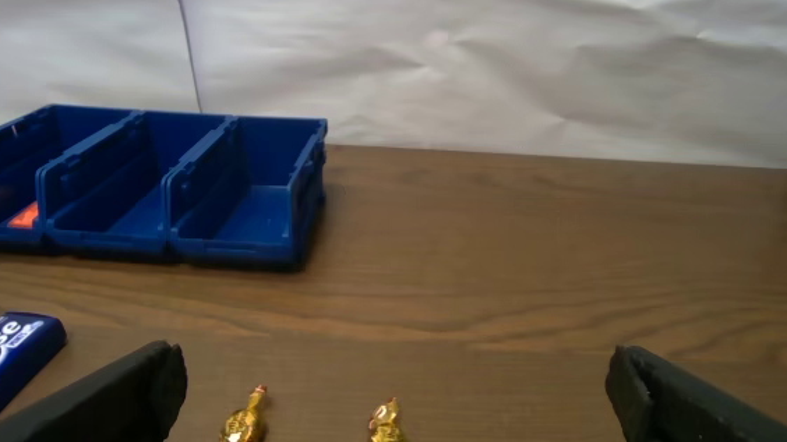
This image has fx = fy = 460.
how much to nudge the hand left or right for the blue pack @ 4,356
The lateral shift required before the jaws line up with the blue pack @ 4,356 is 23.3 cm to the left.
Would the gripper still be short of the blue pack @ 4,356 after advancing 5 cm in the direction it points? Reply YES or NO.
YES
